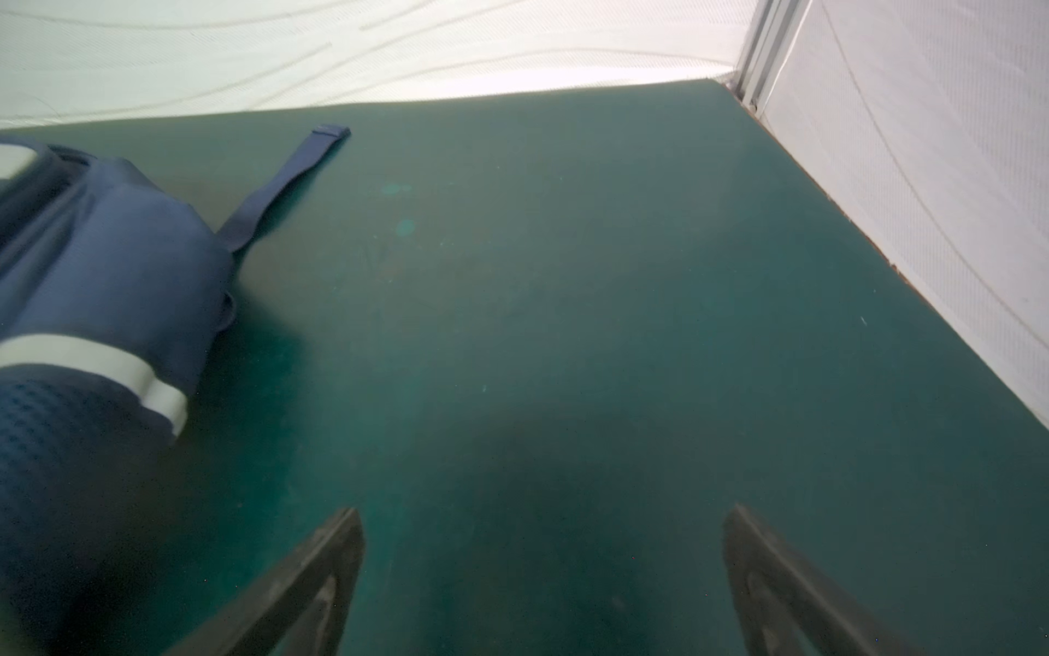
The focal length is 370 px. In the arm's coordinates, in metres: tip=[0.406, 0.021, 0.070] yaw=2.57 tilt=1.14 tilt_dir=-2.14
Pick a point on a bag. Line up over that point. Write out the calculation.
Bag: pixel (115, 263)
Spot straight below the gripper: (530, 563)
Offset right in the picture: about -0.172 m
Offset up in the picture: about 0.092 m
Picture right, in the arm's axes = (cos(yaw), sin(yaw)) = (cos(2.57), sin(2.57)) = (-0.841, 0.541)
Picture up, in the arm's axes = (-sin(yaw), cos(yaw)) = (-0.541, -0.841)
Move = offset right * picture right + offset up * picture up = -0.172 * (-0.841, 0.541) + 0.092 * (-0.541, -0.841) = (0.095, -0.170) m
Goal = tip + move = (0.406, 0.021) + (0.095, -0.170) = (0.501, -0.149) m
Length of the move = sqrt(0.095^2 + (-0.170)^2) = 0.195 m
Lined up before the move (within 0.02 m)? 0.195 >= 0.02, so no
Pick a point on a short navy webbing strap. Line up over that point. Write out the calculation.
Short navy webbing strap: pixel (238, 228)
Spot straight below the gripper: (530, 563)
Offset right in the picture: about -0.195 m
Offset up in the picture: about 0.177 m
Picture right, in the arm's axes = (cos(yaw), sin(yaw)) = (cos(2.57), sin(2.57)) = (-0.841, 0.541)
Picture up, in the arm's axes = (-sin(yaw), cos(yaw)) = (-0.541, -0.841)
Move = offset right * picture right + offset up * picture up = -0.195 * (-0.841, 0.541) + 0.177 * (-0.541, -0.841) = (0.068, -0.254) m
Goal = tip + move = (0.406, 0.021) + (0.068, -0.254) = (0.474, -0.233) m
Length of the move = sqrt(0.068^2 + (-0.254)^2) = 0.263 m
Lined up before the move (within 0.02 m)? 0.263 >= 0.02, so no
